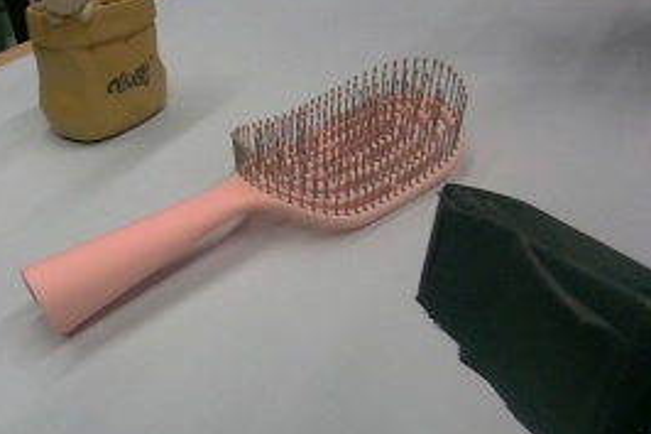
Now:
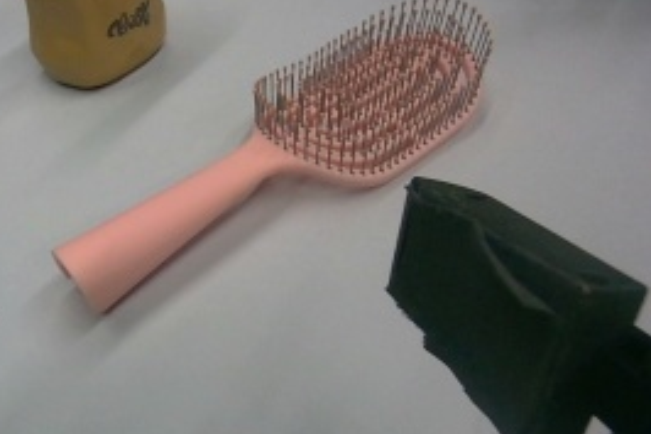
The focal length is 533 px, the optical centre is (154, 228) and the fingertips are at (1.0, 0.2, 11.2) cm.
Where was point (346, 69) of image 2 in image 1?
[326, 121]
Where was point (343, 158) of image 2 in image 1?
[318, 199]
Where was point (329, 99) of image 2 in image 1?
[307, 146]
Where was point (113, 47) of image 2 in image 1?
[112, 103]
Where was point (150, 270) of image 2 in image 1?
[117, 296]
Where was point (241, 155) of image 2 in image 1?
[216, 193]
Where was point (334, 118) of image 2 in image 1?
[310, 164]
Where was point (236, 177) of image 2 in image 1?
[209, 212]
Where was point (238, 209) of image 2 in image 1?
[214, 247]
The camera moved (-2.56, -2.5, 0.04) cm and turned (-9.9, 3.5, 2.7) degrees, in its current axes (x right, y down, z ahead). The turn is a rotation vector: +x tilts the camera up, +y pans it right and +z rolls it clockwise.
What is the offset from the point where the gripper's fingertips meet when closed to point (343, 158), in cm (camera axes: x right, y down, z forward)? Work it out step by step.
In image 1: (318, 199)
Lens distortion: small
Corrected for the turn = (318, 199) rotated by (9.9, -3.5, -2.7) degrees = (283, 99)
Shift in x = 283 - 343 = -60 px
Pixels from centre = 283 - 154 = 129 px
Depth = (focal length * move right - pixels from centre * move ahead) / shift = (533 * (-2.56) - 129 * 0.04) / (-60) = (-1364.48 - 5.16) / (-60) = -1369.64 / (-60) = 22.8 cm
Right of the camera = (x - centre x) * depth / focal length = (343 - 154) * 22.8 / 533 = 8.1 cm
Down from the camera = (y - centre y) * depth / focal length = (158 - 228) * 22.8 / 533 = -3.0 cm
Offset = (right, down, depth) - fingertips = (8.1, -3.0, 22.8) - (1.0, 0.2, 11.2) = (7.1, -3.2, 11.6) cm
Would the fingertips close on that exact spot? no
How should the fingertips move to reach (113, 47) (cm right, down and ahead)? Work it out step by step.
In image 1: (112, 103)
Lens distortion: small
Corrected for the turn = (112, 103) rotated by (9.9, -3.5, -2.7) degrees = (67, 2)
Shift in x = 67 - 113 = -46 px
Pixels from centre = 67 - 154 = -87 px
Depth = (focal length * move right - pixels from centre * move ahead) / shift = (533 * (-2.56) - (-87) * 0.04) / (-46) = (-1364.48 - (-3.48)) / (-46) = -1361 / (-46) = 29.6 cm
Right of the camera = (x - centre x) * depth / focal length = (113 - 154) * 29.6 / 533 = -2.3 cm
Down from the camera = (y - centre y) * depth / focal length = (47 - 228) * 29.6 / 533 = -10.1 cm
Offset = (right, down, depth) - fingertips = (-2.3, -10.1, 29.6) - (1.0, 0.2, 11.2) = (-3.3, -10.3, 18.4) cm
Would the fingertips close on that exact spot? no
